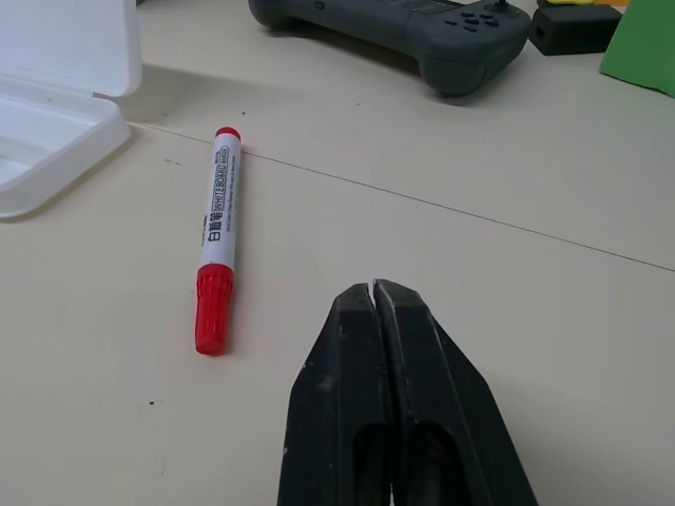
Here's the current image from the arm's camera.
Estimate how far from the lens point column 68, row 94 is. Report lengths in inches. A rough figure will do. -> The camera is 10 inches from point column 68, row 94.
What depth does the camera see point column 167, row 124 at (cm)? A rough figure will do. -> I'd say 26 centimetres.
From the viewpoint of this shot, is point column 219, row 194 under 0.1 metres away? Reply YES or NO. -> NO
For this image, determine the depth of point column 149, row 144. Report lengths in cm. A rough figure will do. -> About 25 centimetres.
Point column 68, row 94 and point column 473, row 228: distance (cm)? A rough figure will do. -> My estimate is 25 centimetres.
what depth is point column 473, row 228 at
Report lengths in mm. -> Looks like 197 millimetres.
